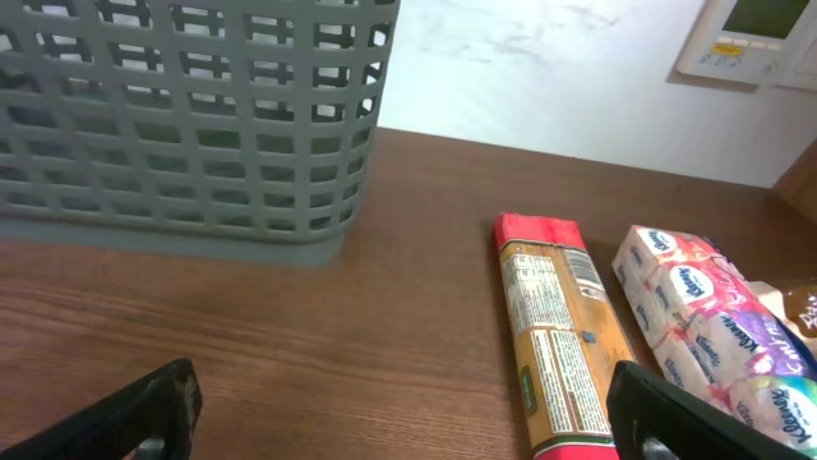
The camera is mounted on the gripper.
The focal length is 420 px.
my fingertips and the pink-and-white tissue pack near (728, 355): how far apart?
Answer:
My estimate: 27.2 centimeters.
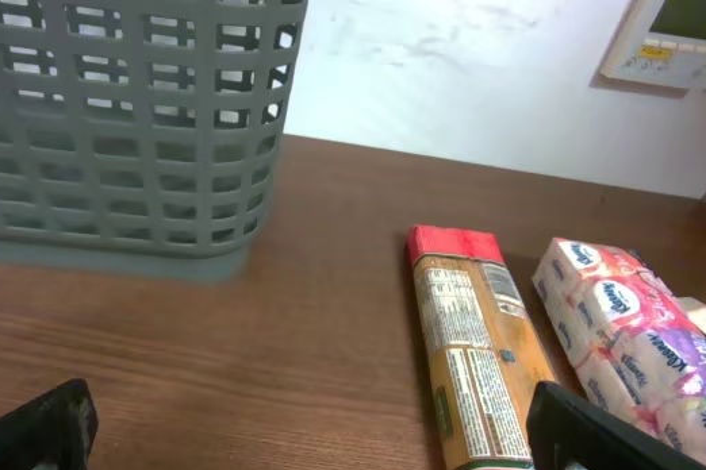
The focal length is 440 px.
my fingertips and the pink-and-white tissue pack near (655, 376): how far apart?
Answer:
My estimate: 27.2 centimeters.
